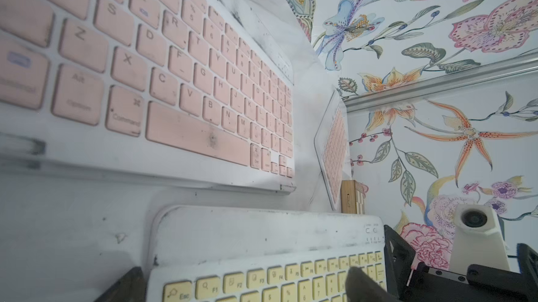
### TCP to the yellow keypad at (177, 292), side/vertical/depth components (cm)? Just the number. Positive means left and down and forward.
[+3.5, +1.1, +0.1]

